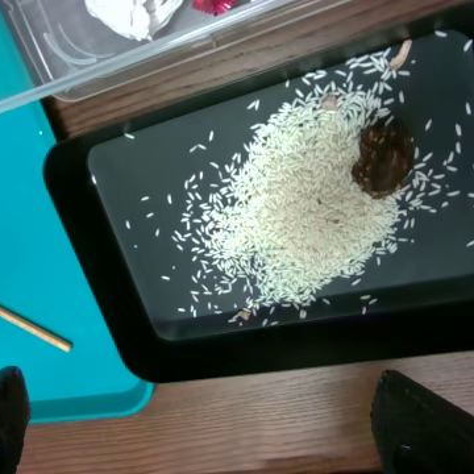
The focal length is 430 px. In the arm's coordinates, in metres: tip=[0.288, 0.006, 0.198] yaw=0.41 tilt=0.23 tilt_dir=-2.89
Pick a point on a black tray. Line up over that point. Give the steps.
Black tray: pixel (466, 296)
Going straight down, the gripper lands at: (271, 172)
Error right in the image ≈ 0.133 m
Error up in the image ≈ -0.074 m
Image right, in the arm's axes = (cos(yaw), sin(yaw)) = (cos(0.41), sin(0.41)) = (0.917, 0.399)
Image up, in the arm's axes = (-sin(yaw), cos(yaw)) = (-0.399, 0.917)
Move = error right × image right + error up × image up = 0.133 × (0.917, 0.399) + (-0.074) × (-0.399, 0.917) = (0.151, -0.015) m
Target = tip + move = (0.288, 0.006) + (0.151, -0.015) = (0.439, -0.009) m
Length of the move = √(0.151² + (-0.015)²) = 0.152 m
Lined up to begin with (within 0.02 m)? 0.152 ≥ 0.02, so no
